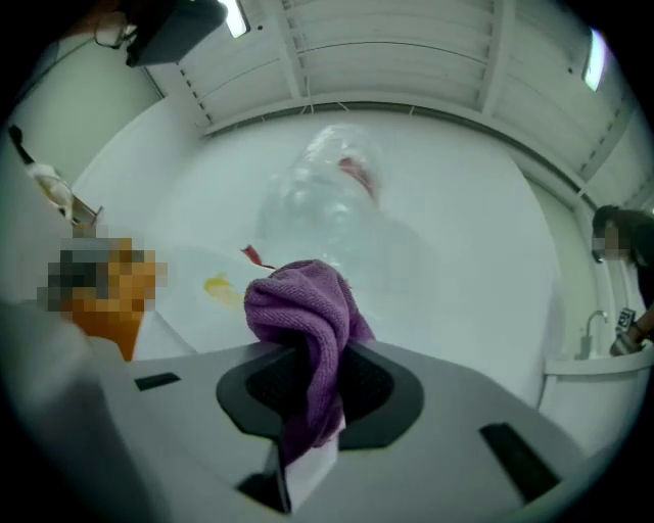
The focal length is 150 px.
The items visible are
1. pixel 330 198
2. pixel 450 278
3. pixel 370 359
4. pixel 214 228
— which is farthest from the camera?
pixel 214 228

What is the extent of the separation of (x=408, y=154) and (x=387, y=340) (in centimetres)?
103.6

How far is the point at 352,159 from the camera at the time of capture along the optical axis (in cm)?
29.6

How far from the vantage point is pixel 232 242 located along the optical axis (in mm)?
680

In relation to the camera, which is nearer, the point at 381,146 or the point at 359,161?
the point at 359,161

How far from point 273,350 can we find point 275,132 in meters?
1.886

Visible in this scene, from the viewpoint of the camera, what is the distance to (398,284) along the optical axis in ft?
1.604

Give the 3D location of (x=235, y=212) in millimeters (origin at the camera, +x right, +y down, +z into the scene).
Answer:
(-526, -266, 775)

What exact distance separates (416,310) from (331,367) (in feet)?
1.543

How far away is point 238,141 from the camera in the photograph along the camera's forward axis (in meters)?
1.370

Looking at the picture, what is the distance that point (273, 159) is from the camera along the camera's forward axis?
38.46 inches

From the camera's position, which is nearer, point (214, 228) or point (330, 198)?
point (330, 198)

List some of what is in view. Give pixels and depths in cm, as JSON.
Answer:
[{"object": "purple cloth", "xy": [306, 305], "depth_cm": 8.6}]

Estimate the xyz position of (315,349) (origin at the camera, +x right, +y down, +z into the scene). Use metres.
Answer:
(-0.008, 0.052, 0.082)

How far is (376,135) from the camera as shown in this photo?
95.0cm

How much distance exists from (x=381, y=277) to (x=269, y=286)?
1.543 ft

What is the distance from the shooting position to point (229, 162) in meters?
1.122

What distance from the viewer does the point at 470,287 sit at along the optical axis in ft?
1.446
